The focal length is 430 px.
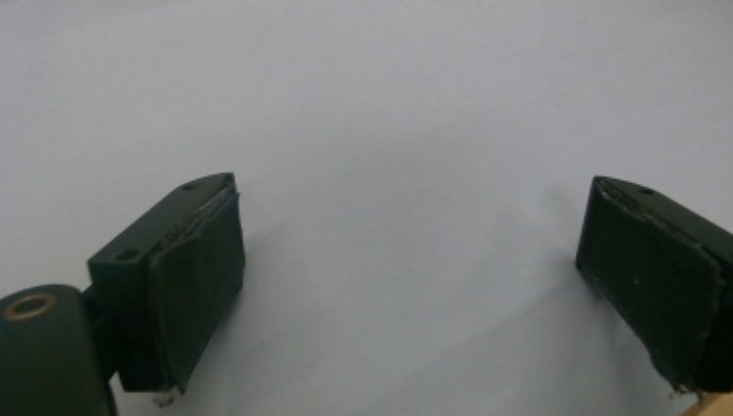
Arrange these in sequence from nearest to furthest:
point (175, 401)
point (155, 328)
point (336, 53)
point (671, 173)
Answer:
point (155, 328)
point (175, 401)
point (671, 173)
point (336, 53)

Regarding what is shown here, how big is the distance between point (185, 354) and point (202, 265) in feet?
0.047

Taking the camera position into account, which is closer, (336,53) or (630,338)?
(630,338)

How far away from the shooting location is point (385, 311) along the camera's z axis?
9.8cm

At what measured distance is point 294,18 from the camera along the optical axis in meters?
0.161

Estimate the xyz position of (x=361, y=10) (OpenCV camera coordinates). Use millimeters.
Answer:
(-2, -76, 164)

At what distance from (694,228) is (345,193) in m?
0.078

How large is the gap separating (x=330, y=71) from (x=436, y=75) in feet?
0.117

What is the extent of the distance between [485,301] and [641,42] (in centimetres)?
12.5

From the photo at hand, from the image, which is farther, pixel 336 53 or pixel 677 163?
pixel 336 53

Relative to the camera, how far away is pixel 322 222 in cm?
11.1

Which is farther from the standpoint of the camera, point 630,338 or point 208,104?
point 208,104

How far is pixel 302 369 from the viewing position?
91 mm

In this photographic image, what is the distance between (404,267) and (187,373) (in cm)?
5.3

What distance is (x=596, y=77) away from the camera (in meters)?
0.142

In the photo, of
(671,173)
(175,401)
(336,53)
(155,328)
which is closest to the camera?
(155,328)

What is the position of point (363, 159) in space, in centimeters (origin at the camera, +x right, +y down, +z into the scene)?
(-0.1, -1.4, 12.2)

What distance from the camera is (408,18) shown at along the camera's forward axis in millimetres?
161

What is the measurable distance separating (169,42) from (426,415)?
0.147 meters

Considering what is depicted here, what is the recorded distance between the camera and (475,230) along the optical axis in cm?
10.9

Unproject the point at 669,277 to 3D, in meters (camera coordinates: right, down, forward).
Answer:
(0.047, 0.011, 0.064)

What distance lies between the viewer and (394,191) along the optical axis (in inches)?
4.58

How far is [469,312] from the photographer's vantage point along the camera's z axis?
0.097m
